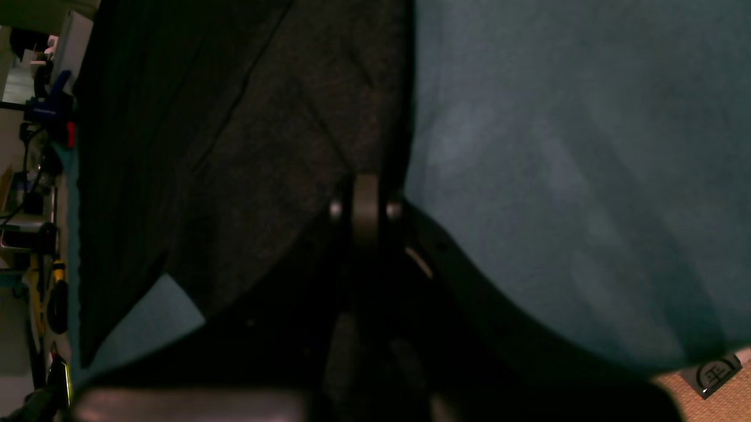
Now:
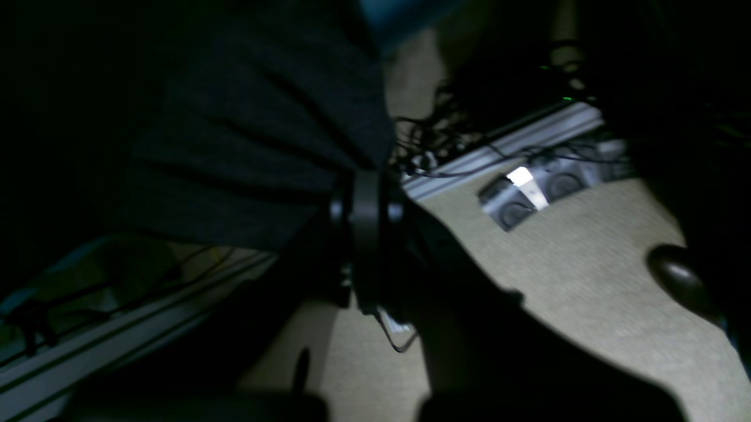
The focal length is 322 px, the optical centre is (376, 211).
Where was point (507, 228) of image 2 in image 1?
[704, 391]
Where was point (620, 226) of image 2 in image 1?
out of view
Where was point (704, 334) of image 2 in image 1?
out of view
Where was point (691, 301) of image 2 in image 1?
out of view
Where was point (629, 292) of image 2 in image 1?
out of view
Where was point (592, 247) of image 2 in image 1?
out of view
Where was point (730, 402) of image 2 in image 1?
out of view
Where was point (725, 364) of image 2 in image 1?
out of view
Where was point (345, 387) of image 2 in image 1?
out of view
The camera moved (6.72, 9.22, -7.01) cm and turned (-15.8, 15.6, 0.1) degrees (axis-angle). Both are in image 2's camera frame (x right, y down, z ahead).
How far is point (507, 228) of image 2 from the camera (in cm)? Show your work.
Match in image 1: (704, 391)
Lens distortion: too large to triangulate
Depth ≈ 83.8 cm
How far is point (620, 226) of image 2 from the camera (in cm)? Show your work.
Match in image 1: out of view, so can't triangulate
Depth ≈ 74.7 cm
